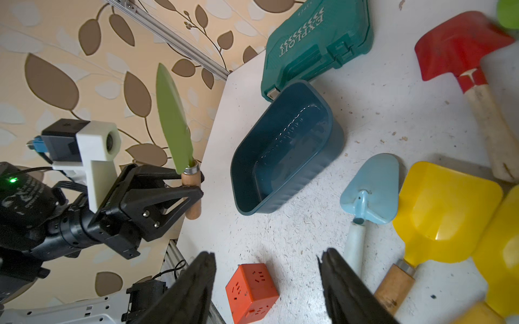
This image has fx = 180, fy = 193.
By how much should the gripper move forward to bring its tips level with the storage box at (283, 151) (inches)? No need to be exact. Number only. 12
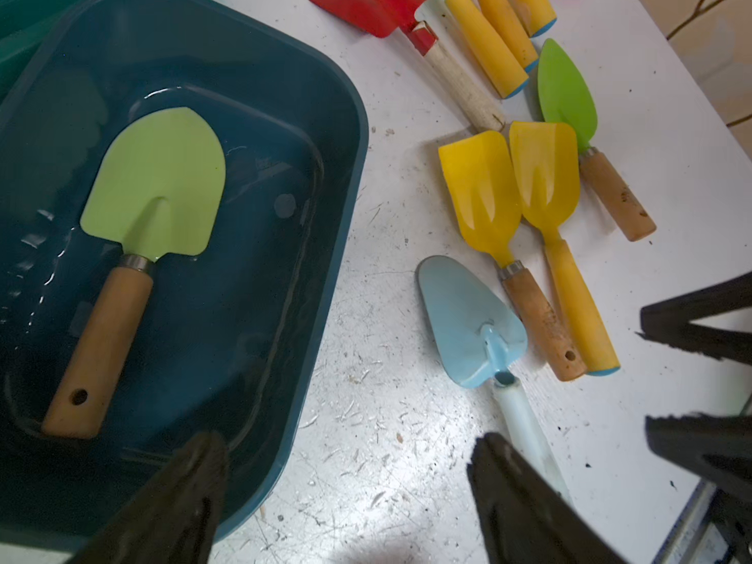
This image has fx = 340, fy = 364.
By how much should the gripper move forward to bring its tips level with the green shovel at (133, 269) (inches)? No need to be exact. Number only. 4
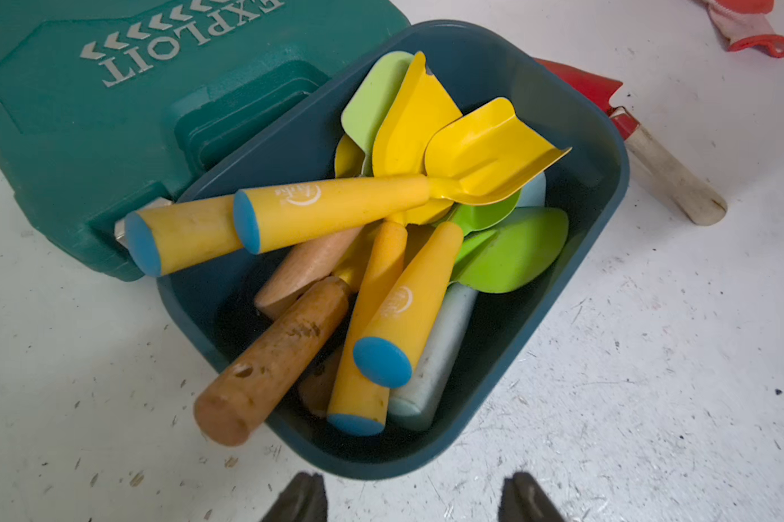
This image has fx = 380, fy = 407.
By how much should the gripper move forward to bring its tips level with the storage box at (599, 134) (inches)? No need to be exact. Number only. 7
